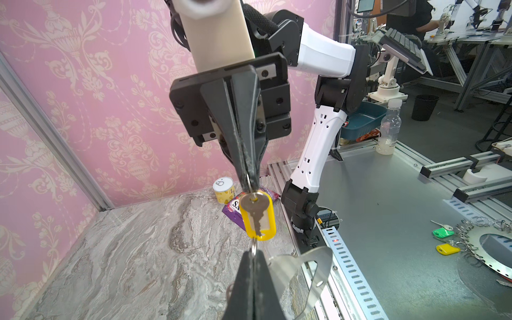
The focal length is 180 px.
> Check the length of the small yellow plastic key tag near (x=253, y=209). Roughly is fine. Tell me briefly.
Roughly 0.03 meters at its longest.
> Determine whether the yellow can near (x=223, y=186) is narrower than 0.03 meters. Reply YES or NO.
NO.
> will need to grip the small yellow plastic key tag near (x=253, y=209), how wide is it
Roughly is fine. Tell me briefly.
Looks like 0.02 meters.
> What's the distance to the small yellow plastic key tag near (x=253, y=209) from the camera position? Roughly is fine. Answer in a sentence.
I'd estimate 0.11 meters.
